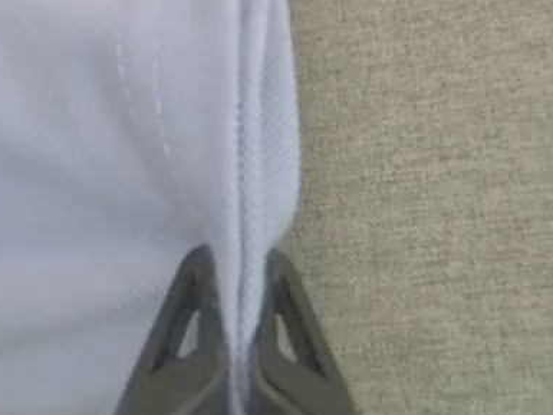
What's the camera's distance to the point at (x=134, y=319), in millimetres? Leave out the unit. 133
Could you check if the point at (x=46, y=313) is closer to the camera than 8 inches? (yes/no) yes
